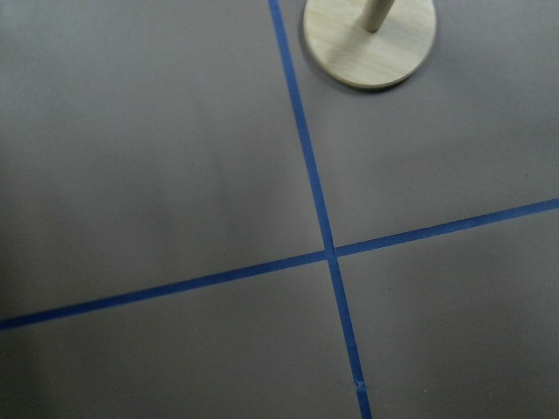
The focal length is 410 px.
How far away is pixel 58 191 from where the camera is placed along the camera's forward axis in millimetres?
397

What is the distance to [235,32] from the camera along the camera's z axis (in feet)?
1.298

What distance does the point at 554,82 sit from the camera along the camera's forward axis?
396 millimetres

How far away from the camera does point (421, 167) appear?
1.300ft

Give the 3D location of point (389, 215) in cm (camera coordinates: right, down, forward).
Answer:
(10.7, 0.3, 39.7)

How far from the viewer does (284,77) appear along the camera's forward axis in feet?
1.298

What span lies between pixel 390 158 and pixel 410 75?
0.273 feet

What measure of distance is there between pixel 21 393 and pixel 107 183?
0.224 m

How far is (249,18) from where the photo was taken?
15.58 inches

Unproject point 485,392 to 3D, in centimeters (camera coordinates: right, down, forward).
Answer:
(20.2, 17.7, 39.8)

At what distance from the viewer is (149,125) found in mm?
396

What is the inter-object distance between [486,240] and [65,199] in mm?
413

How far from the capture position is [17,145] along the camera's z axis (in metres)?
0.397

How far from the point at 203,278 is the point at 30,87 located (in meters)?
0.253

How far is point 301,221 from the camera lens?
1.302 ft

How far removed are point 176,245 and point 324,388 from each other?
20.1 cm

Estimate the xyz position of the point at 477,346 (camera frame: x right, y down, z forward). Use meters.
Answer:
(0.193, 0.132, 0.397)

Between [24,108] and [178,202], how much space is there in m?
0.177
